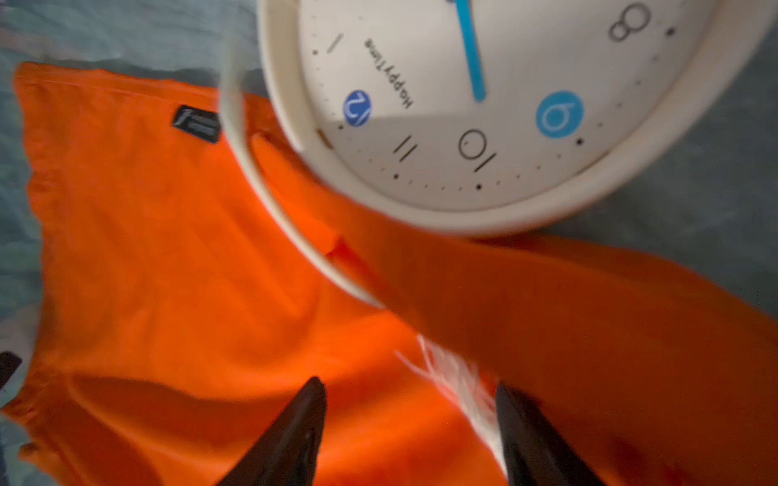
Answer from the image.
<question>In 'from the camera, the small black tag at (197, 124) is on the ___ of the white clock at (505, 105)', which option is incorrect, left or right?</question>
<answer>right</answer>
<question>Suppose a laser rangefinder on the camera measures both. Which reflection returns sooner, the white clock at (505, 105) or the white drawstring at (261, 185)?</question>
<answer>the white clock</answer>
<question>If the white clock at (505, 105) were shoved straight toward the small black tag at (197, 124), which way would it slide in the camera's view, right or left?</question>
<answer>left</answer>
